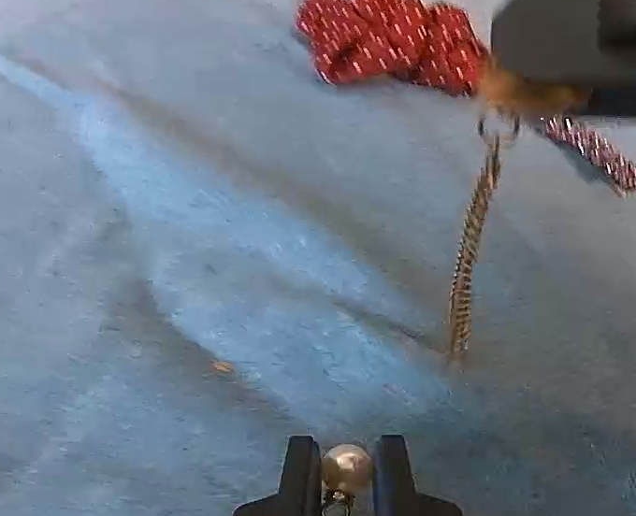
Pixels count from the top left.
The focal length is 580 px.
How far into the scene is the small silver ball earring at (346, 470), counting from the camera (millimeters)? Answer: 117 mm
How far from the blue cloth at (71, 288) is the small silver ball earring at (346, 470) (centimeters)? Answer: 10.1 cm
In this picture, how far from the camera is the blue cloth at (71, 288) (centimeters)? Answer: 16.4 cm
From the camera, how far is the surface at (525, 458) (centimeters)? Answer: 14.0 cm
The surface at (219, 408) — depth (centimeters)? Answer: 14.3 cm
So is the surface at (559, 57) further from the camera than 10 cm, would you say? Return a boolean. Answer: false
